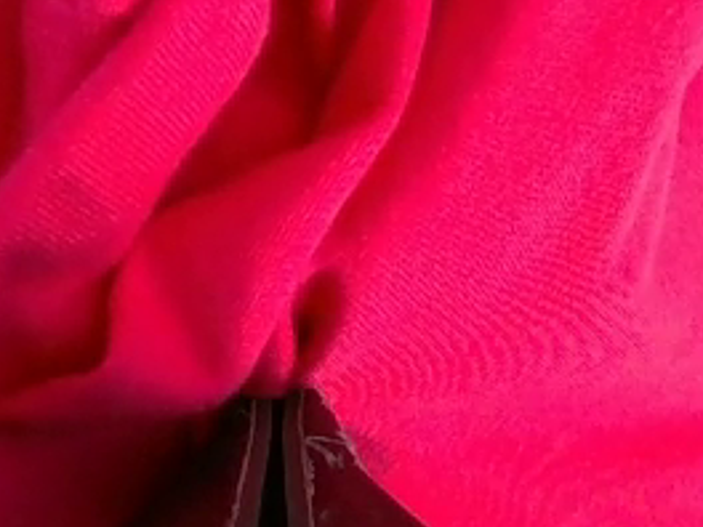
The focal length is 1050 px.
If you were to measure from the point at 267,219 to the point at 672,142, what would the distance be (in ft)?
0.275

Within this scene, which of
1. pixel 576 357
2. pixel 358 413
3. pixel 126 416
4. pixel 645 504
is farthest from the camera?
pixel 645 504

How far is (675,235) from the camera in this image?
18.7 cm

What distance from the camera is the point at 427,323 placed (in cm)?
14.4

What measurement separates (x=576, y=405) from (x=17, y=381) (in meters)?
0.093

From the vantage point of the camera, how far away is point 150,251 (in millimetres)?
121

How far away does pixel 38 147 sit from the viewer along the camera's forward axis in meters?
0.110

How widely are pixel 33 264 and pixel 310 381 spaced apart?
0.041m

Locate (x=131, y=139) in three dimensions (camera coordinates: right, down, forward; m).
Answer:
(-0.024, -0.014, 0.115)

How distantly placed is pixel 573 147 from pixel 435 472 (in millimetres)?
52

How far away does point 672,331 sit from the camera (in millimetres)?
183

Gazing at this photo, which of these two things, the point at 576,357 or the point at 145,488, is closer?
the point at 145,488

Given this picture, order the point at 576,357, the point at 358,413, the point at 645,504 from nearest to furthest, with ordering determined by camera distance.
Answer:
the point at 358,413
the point at 576,357
the point at 645,504

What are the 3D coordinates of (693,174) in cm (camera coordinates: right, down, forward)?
(6.1, -1.6, 19.2)

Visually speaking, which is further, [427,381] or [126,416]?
[427,381]

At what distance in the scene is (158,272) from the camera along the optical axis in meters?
0.121

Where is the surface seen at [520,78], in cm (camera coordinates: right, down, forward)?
(2.2, -2.4, 14.1)

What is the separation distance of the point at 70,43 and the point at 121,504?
54 millimetres

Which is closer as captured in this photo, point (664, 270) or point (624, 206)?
point (624, 206)

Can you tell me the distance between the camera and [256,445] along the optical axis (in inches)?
4.57

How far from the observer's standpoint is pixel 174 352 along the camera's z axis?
0.119m

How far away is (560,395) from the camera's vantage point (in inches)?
6.58
